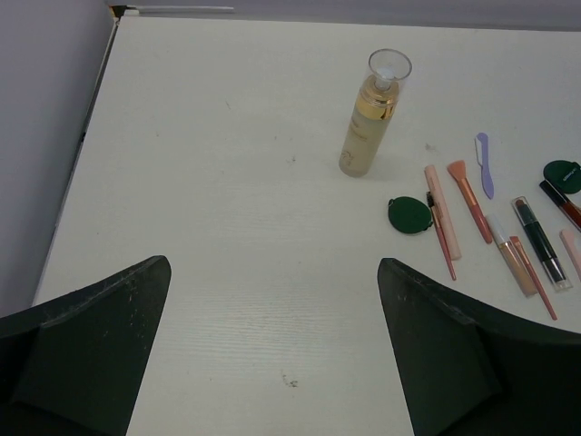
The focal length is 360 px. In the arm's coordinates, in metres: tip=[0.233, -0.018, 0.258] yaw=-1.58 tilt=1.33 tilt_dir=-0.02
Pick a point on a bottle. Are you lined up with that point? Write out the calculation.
Bottle: at (390, 65)
Going straight down, the gripper lands at: (274, 342)
Error right in the picture ~ 0.106 m
Error up in the picture ~ 0.229 m
Picture right, in the arm's axes = (cos(yaw), sin(yaw)) = (cos(-1.58), sin(-1.58)) = (-0.009, -1.000)
Picture up, in the arm's axes = (-sin(yaw), cos(yaw)) = (1.000, -0.009)
Move = error right * picture right + error up * picture up = 0.106 * (-0.009, -1.000) + 0.229 * (1.000, -0.009) = (0.228, -0.108) m
Goal = tip + move = (0.233, -0.018) + (0.228, -0.108) = (0.461, -0.126) m
Distance to move = sqrt(0.228**2 + (-0.108)**2) = 0.252 m
Lined up (within 0.02 m)? 0.252 >= 0.02, so no
